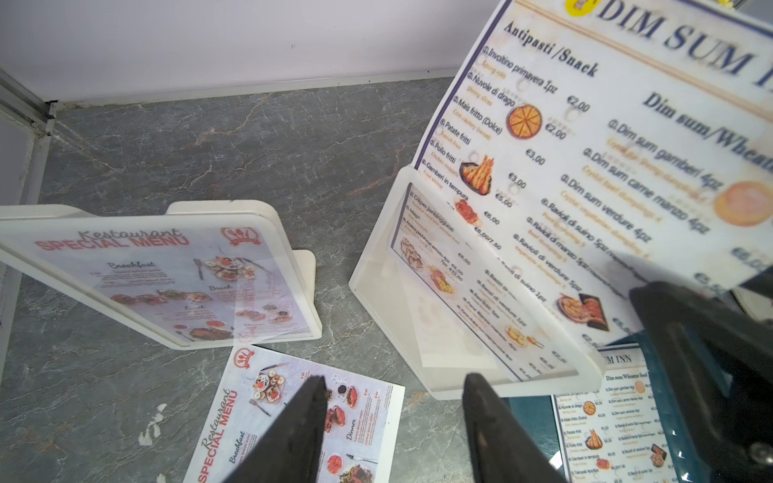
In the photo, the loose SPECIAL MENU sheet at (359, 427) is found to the left of the gripper.
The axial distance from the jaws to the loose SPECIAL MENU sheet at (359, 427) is 4.8 inches.
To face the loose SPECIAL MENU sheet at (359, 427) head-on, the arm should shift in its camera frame down.
